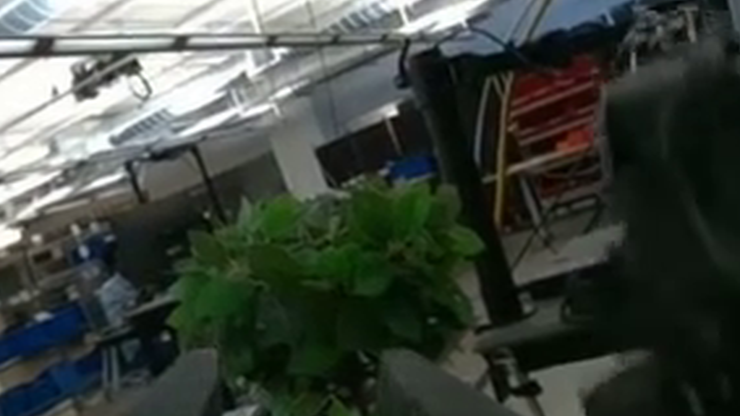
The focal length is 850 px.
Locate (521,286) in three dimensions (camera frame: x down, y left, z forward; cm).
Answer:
(11.7, -21.6, 129.9)

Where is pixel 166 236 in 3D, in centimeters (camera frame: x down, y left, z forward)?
(16.0, 114.2, 462.3)

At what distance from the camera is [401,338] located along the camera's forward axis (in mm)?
545

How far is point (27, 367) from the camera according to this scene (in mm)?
5040

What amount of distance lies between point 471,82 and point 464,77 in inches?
0.61

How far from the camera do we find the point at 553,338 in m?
1.164

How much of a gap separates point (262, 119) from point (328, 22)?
73.7cm

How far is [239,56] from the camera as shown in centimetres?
544.4

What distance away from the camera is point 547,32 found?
1.319 meters

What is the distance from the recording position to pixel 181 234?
4.671m

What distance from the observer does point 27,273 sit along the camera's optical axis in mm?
5144

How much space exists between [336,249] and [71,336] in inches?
197.57

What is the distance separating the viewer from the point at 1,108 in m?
5.059

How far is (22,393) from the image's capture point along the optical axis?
5002 mm

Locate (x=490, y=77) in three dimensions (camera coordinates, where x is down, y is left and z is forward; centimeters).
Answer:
(-18.6, -16.5, 127.0)

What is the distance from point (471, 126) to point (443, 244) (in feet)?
2.166
